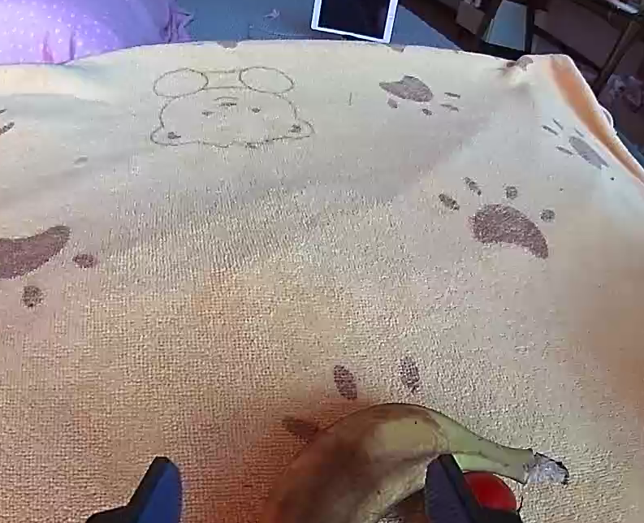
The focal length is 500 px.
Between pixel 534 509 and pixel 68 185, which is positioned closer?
pixel 534 509

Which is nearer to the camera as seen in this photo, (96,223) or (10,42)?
(96,223)

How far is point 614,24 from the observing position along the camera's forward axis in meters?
1.798

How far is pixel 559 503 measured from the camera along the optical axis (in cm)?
15.8

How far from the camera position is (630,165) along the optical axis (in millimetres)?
370

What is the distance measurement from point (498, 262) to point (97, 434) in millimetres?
194

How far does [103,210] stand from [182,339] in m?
0.089

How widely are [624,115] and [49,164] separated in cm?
209.4

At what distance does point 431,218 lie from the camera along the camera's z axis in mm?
252

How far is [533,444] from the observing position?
0.175 metres

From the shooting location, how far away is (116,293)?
18.4 cm

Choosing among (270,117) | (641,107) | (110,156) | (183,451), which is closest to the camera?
(183,451)

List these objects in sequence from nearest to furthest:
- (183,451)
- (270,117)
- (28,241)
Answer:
1. (183,451)
2. (28,241)
3. (270,117)

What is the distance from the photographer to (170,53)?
350 millimetres

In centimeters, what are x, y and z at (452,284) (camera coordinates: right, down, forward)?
(6.0, 1.0, 22.3)

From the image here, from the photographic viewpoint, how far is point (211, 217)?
0.748ft

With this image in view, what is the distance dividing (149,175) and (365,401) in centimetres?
16.1

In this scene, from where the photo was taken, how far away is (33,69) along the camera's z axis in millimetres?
307

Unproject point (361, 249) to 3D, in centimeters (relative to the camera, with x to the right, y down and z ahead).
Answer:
(1.8, -0.6, 22.8)

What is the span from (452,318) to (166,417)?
12.5 centimetres

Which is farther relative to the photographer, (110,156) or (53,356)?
(110,156)

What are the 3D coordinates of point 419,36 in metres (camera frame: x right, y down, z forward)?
(0.377, -0.885, 1.785)

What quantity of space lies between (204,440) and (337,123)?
22.4 cm
